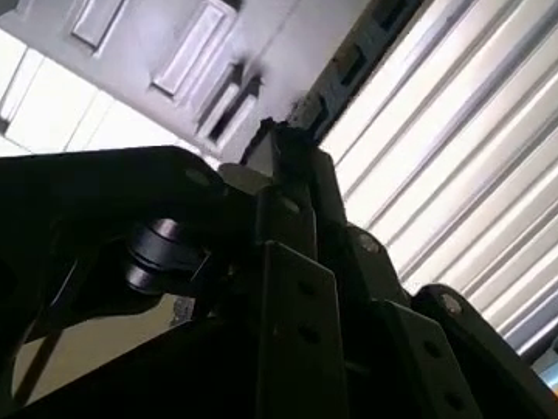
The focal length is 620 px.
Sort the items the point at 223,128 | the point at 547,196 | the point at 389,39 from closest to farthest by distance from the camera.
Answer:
the point at 389,39, the point at 223,128, the point at 547,196

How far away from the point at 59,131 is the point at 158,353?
0.270m

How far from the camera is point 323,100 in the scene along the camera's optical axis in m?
0.160

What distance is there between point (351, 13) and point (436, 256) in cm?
15.4

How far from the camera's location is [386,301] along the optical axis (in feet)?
0.331

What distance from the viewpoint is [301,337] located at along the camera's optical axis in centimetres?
8.1

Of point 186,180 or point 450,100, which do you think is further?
point 450,100

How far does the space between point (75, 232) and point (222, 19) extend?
0.693 ft

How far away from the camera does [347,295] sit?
11.0 centimetres

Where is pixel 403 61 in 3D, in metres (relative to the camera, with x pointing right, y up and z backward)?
(0.062, 0.074, -0.304)

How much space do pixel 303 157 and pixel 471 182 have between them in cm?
21.4

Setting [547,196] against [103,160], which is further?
[547,196]

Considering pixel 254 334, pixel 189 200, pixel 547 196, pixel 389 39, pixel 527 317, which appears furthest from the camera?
pixel 527 317

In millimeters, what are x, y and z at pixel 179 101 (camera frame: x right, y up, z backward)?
(-49, 53, -299)

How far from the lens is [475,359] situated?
0.103m

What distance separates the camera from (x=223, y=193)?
11.1cm

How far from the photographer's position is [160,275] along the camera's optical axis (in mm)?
105

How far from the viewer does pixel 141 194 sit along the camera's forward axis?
0.319 ft

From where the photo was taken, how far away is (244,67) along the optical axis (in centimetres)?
29.6

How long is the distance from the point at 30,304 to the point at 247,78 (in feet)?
0.788

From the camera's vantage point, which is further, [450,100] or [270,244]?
[450,100]

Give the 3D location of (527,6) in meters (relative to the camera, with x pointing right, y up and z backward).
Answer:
(0.119, 0.096, -0.290)

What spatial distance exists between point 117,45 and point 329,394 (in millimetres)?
253
